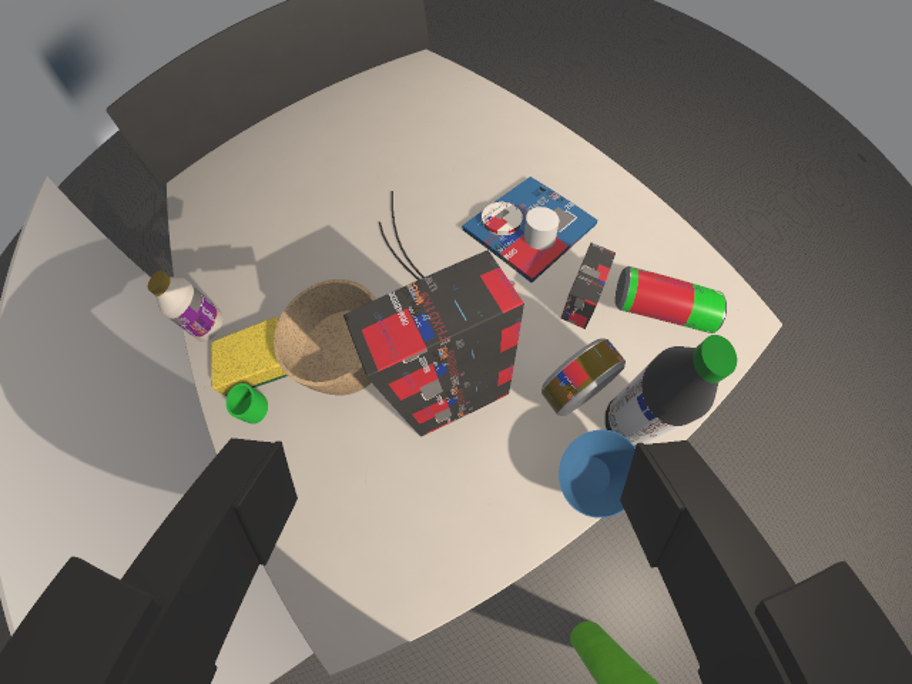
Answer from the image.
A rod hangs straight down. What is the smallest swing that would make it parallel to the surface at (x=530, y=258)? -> 90 degrees
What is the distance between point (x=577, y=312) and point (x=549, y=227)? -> 11cm
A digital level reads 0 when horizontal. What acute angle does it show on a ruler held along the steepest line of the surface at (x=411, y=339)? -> 0 degrees
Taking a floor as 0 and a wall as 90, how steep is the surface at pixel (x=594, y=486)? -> 1 degree
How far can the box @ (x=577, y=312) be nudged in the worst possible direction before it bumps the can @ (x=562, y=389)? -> 4cm
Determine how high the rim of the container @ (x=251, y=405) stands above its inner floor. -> 3cm
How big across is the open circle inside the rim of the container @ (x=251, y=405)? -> 3cm
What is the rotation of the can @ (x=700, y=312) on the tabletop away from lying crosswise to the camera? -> 16 degrees
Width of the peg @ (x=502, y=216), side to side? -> 5cm
